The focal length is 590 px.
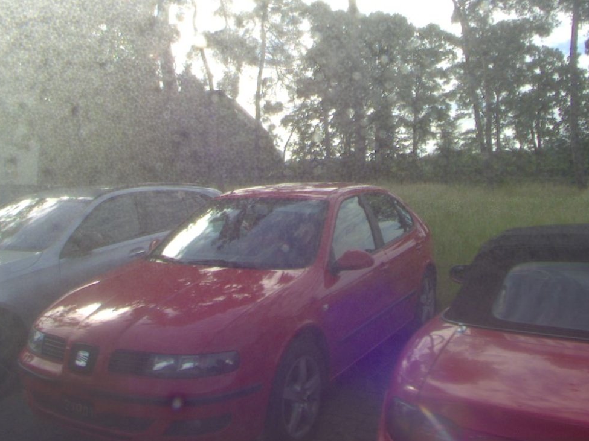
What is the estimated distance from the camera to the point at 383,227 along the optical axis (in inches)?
190

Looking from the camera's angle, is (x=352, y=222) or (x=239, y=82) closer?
(x=352, y=222)

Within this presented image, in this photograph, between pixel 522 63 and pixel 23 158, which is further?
pixel 23 158

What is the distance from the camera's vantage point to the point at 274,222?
5.22 meters

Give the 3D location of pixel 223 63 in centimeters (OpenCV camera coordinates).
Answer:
(-160, -338, 1300)

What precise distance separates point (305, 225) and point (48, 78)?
23.0 meters

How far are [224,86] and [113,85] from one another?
3280 mm

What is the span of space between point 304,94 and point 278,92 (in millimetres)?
2542

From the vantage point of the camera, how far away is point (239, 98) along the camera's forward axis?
14.1 metres

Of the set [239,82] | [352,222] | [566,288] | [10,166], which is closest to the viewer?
[566,288]

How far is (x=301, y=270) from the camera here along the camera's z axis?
3795 mm

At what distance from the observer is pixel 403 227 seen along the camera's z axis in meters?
5.39

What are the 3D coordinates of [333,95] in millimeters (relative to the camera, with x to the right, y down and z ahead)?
(3139, -10075, 49248)

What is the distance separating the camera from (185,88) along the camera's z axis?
49.0ft

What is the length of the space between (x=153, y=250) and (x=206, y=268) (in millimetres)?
1028

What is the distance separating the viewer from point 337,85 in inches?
2167

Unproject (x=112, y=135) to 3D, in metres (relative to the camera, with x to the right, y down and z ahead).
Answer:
(-8.51, -3.80, 26.97)

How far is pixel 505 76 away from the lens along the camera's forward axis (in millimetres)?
53424

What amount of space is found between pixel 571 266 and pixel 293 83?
5617 centimetres

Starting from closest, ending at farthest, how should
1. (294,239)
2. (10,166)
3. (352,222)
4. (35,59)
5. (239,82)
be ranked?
(352,222) → (294,239) → (239,82) → (35,59) → (10,166)

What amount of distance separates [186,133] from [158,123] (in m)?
2.48

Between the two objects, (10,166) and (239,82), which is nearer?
(239,82)

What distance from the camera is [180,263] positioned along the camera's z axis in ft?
13.3
